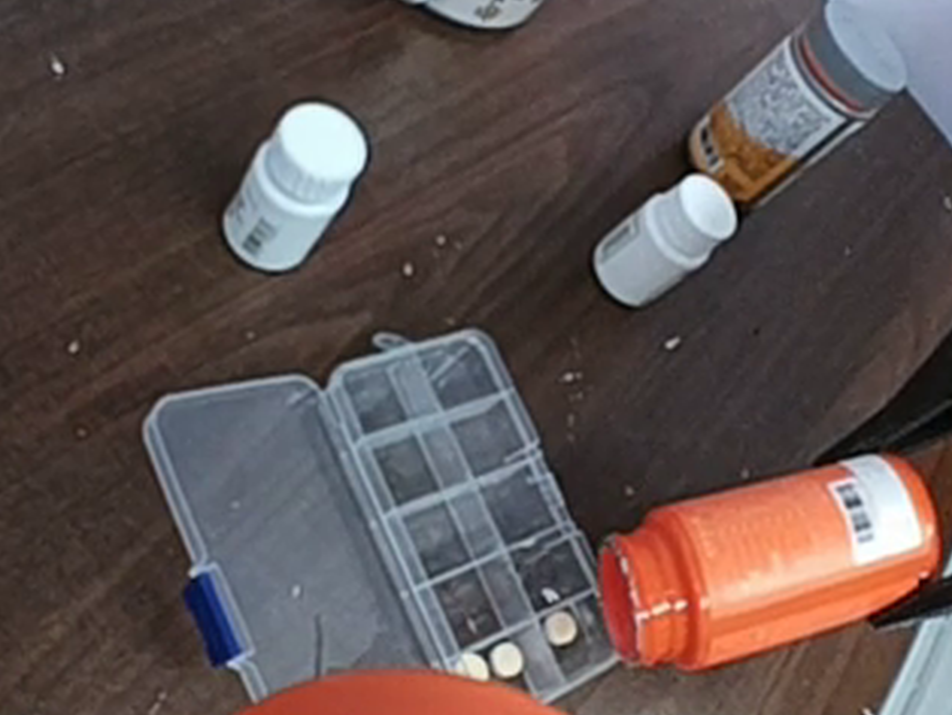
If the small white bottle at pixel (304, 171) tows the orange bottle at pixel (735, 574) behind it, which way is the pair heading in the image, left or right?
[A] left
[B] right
[A] left
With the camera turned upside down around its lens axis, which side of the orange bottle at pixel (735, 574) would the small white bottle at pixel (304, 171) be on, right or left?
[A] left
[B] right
[B] right
